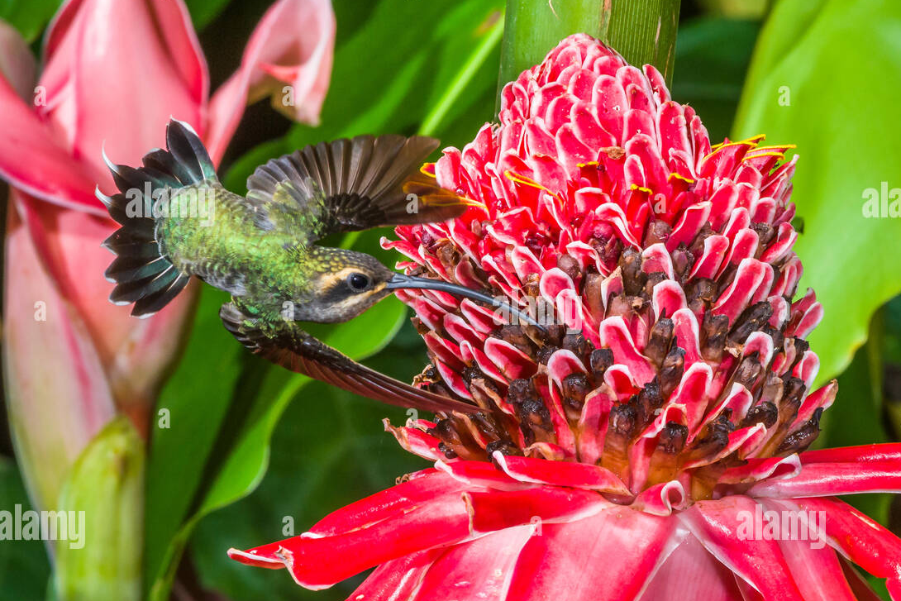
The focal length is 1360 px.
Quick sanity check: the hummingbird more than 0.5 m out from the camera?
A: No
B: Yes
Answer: A
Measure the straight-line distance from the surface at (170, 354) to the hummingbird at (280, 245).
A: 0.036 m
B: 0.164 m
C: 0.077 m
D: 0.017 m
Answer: B
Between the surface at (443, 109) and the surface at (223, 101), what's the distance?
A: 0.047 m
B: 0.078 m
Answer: B
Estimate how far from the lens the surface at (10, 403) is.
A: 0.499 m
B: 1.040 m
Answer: A
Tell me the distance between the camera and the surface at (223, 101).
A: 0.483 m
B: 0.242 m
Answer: A
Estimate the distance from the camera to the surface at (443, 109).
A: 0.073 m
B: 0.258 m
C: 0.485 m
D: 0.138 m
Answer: C
